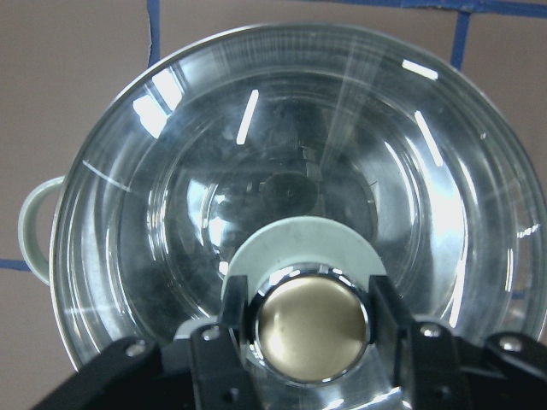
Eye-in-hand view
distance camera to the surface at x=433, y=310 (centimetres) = 24.5
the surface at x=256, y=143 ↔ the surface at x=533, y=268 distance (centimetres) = 16.8
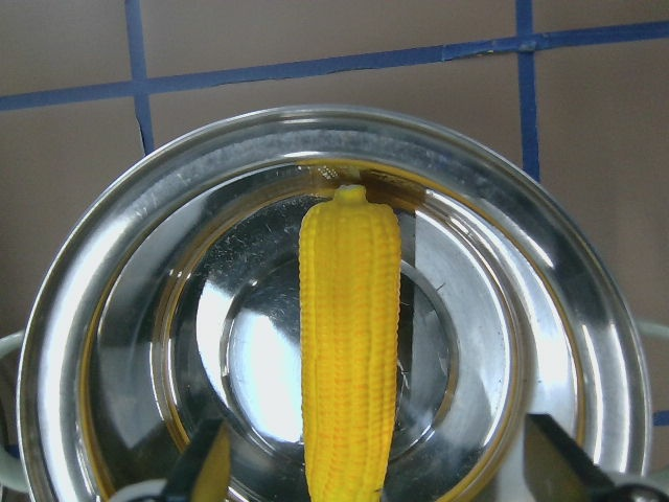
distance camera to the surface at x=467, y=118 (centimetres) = 29.9
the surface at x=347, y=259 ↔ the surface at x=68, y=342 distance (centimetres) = 12.1
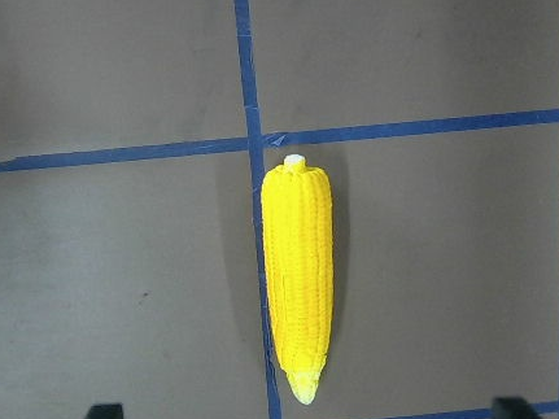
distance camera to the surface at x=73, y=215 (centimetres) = 44.4
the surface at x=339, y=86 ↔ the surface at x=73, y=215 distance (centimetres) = 21.8
